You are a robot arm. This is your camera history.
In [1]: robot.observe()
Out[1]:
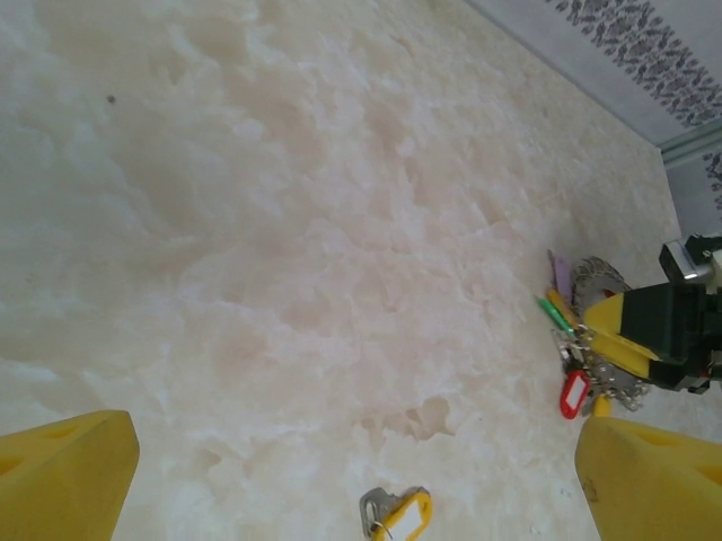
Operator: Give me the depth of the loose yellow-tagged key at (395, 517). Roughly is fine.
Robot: approx. 10 inches
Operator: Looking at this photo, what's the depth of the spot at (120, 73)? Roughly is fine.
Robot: approx. 9 inches
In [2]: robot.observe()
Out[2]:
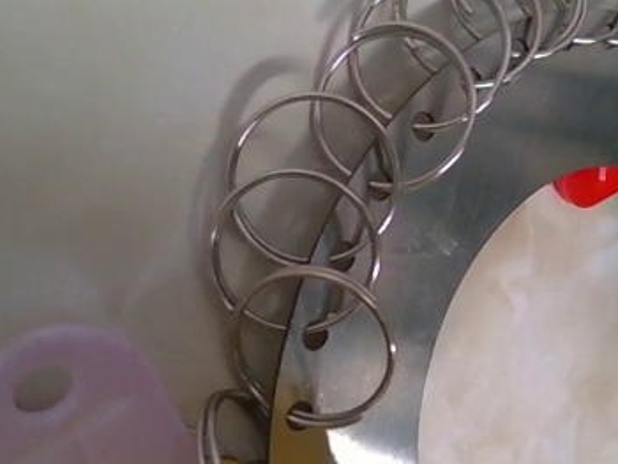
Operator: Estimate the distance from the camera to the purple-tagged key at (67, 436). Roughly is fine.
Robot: approx. 3 inches
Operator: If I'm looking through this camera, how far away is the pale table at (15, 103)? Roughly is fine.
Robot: approx. 3 inches
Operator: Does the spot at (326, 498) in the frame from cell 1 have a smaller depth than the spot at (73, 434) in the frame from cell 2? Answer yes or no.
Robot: no
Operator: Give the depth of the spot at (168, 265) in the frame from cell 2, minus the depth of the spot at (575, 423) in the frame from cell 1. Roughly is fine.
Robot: -12 inches
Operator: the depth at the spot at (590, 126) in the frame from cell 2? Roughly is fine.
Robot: approx. 5 inches
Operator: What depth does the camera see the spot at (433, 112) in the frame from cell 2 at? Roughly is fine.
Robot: approx. 4 inches
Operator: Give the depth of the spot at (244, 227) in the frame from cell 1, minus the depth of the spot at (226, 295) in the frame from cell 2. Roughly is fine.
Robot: 6 inches
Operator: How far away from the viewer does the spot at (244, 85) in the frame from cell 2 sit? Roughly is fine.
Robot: approx. 4 inches
